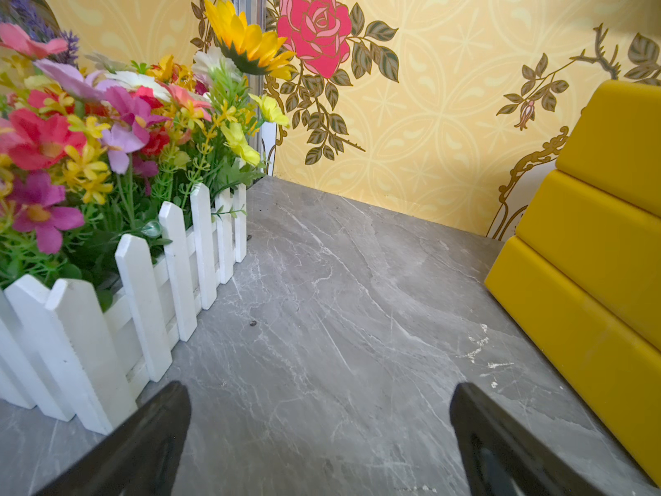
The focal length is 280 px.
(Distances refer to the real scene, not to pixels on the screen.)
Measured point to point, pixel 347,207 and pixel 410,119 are 170 mm apart.
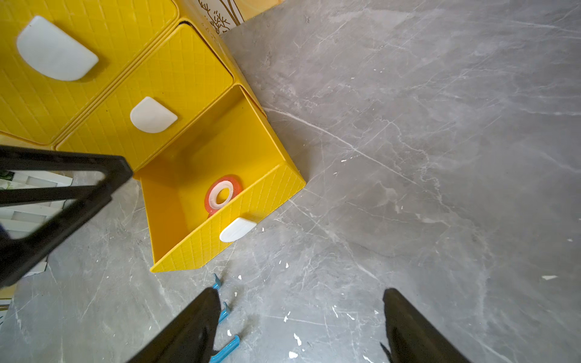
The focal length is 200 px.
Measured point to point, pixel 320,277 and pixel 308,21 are 373 mm apart.
